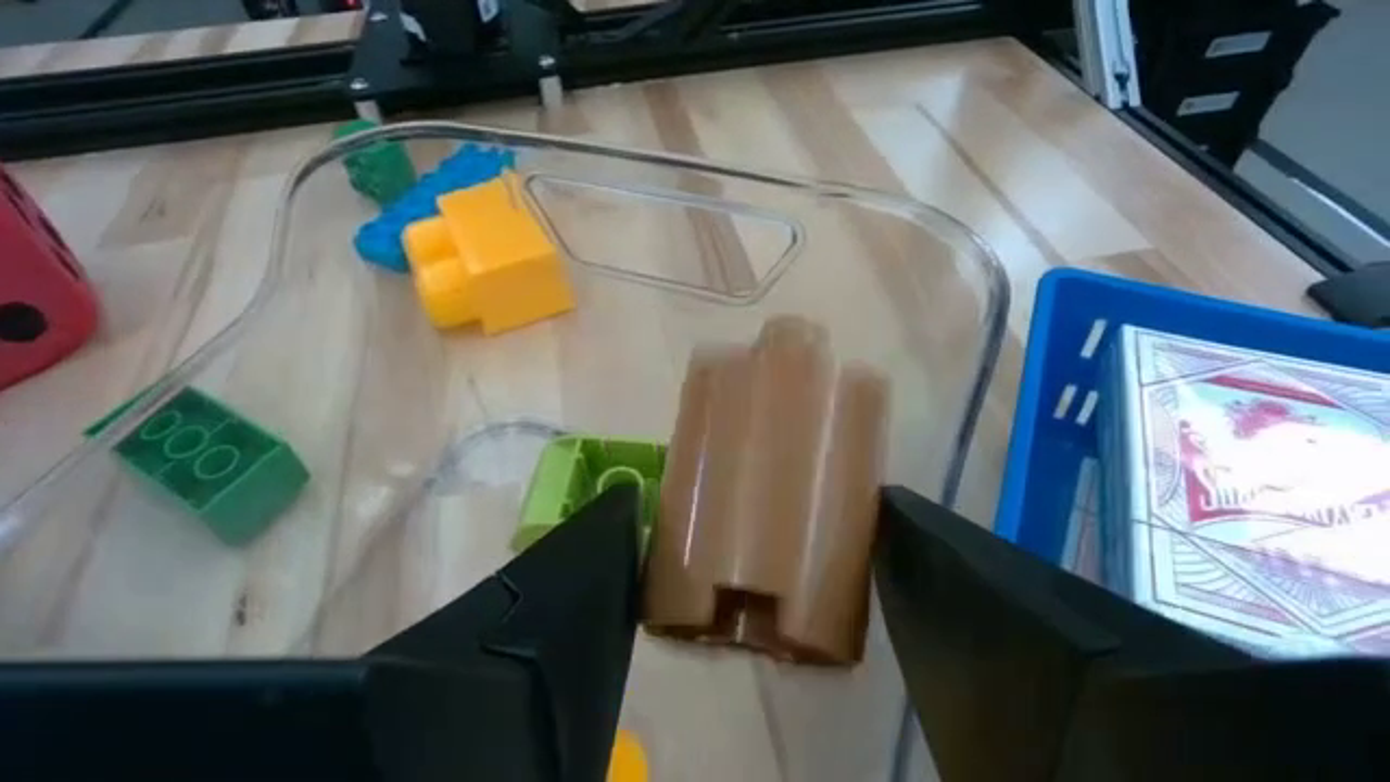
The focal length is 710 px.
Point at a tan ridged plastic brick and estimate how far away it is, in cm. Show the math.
Pixel: (765, 489)
Edge pixels: (750, 648), (789, 315)
Span in pixels = sqrt((789 - 750)**2 + (648 - 315)**2) = 335 px
Real span ~ 4.4 cm
Depth = focal length * real span / span in pixels = 710 * 4.4 / 335 = 9.3 cm
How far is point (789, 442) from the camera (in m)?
0.090
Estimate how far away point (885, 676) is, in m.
0.189
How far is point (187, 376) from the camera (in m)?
0.279
